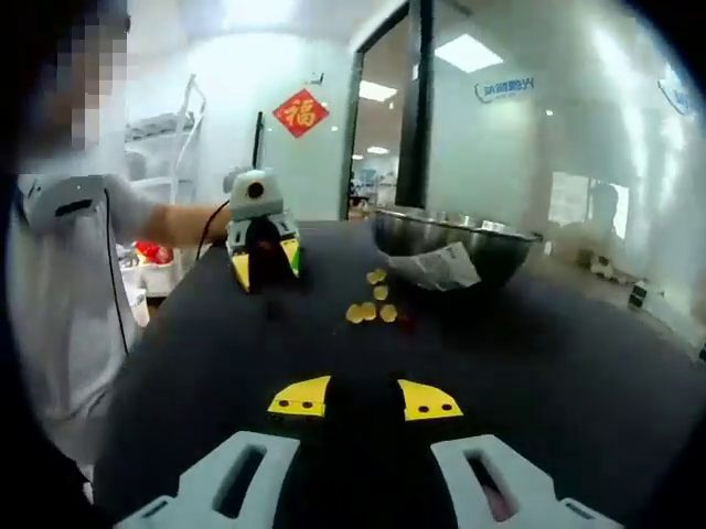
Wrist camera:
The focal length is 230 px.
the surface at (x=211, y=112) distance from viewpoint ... 132.5 cm.
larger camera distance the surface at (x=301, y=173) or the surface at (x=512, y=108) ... The surface at (x=301, y=173).
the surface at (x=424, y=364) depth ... 14.8 cm.
